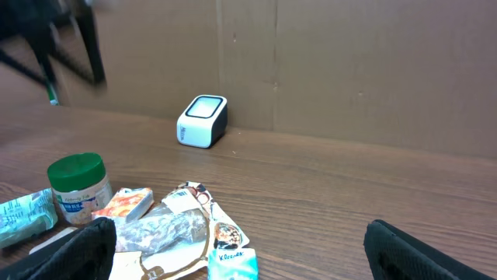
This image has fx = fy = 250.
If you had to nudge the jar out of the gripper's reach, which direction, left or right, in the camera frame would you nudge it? left
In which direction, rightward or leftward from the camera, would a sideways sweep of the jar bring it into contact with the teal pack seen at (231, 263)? rightward
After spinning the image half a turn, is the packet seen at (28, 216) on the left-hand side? no
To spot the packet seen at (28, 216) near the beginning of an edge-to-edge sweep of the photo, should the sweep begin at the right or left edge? left
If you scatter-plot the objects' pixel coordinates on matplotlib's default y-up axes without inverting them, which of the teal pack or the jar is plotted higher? the teal pack
